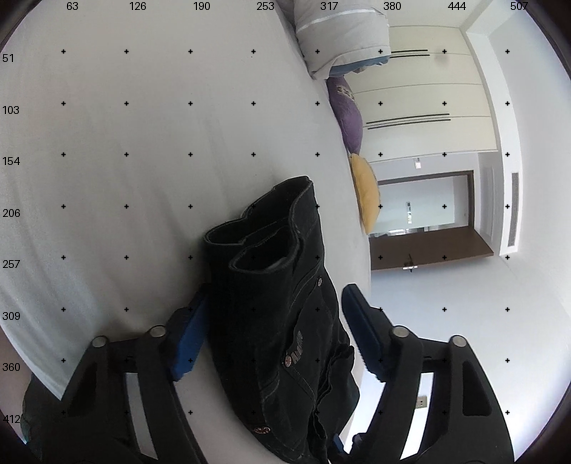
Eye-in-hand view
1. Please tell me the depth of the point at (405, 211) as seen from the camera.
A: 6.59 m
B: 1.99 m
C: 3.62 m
C
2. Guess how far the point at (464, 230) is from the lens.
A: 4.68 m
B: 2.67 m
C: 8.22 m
B
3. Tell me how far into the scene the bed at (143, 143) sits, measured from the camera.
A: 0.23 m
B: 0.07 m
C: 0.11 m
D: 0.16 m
C
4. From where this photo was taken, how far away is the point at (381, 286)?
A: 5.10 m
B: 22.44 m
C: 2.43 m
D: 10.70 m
C
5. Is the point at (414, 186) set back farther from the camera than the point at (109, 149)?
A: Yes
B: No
A
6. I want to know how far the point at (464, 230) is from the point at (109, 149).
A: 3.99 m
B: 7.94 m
A
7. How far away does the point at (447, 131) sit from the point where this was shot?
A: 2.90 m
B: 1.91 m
B
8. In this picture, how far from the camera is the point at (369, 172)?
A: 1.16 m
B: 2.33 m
A
